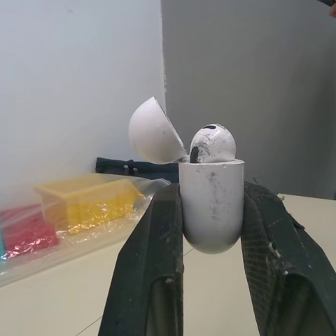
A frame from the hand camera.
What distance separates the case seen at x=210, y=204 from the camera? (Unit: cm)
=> 7.8 cm.
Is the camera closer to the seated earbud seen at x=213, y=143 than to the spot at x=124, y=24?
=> yes
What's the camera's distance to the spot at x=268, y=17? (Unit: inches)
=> The spot at x=268, y=17 sits about 30.6 in away.
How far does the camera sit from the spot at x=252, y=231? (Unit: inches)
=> Maybe 2.9 in.
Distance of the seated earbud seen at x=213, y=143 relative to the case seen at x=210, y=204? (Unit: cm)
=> Around 1.8 cm, point to point.
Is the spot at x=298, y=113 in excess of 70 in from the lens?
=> no
